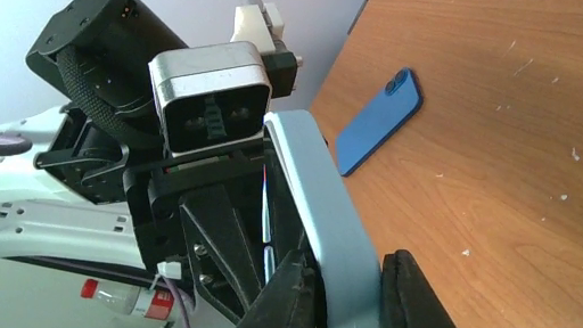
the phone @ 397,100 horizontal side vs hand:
right
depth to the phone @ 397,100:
0.515 m
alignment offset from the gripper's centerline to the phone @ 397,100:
right 0.056 m; down 0.151 m
